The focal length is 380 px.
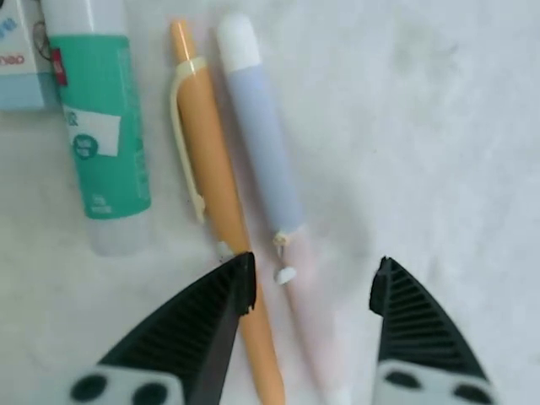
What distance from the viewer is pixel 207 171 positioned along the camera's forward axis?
12.8 cm

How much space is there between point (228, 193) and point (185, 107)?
3.2cm

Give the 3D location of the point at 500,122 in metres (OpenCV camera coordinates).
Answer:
(0.077, -0.024, 0.125)

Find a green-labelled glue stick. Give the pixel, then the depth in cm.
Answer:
(102, 143), 11.3 cm

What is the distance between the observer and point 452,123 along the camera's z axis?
0.413ft

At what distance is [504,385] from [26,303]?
7.98 inches

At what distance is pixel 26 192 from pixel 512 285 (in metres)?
0.184

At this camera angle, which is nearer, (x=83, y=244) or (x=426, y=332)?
(x=426, y=332)

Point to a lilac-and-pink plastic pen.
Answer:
[268, 169]

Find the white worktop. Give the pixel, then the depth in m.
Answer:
[447, 126], 0.127 m

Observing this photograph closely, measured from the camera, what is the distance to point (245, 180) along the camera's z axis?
5.29 inches

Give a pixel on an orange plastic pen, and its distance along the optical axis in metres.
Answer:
(213, 194), 0.131 metres

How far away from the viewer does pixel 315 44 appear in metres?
0.119

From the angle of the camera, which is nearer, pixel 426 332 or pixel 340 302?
pixel 426 332

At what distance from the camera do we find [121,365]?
82mm

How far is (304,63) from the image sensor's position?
122 millimetres

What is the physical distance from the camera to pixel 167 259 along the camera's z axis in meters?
0.147

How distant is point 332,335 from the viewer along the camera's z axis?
15.4 cm

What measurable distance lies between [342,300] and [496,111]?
0.085m

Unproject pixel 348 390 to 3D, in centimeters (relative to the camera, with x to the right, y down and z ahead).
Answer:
(3.6, 8.3, 16.6)
